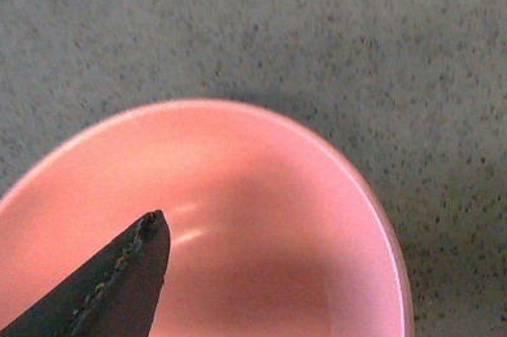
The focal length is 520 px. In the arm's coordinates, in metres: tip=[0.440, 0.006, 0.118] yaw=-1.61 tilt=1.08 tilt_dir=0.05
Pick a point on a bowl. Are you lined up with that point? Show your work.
Bowl: at (283, 313)
Going straight down, the gripper lands at: (377, 283)
Error right in the picture ≈ -0.035 m
Error up in the picture ≈ 0.000 m
Picture right, in the arm's axes = (cos(yaw), sin(yaw)) = (cos(-1.61), sin(-1.61)) = (-0.039, -0.999)
Picture up, in the arm's axes = (-sin(yaw), cos(yaw)) = (0.999, -0.039)
Move = error right × picture right + error up × picture up = -0.035 × (-0.039, -0.999) + 0.000 × (0.999, -0.039) = (0.001, 0.035) m
Target = tip + move = (0.440, 0.006) + (0.001, 0.035) = (0.441, 0.041) m
Length of the move = √(0.001² + 0.035²) = 0.035 m
Lined up (within 0.02 m)? 0.035 ≥ 0.02, so no
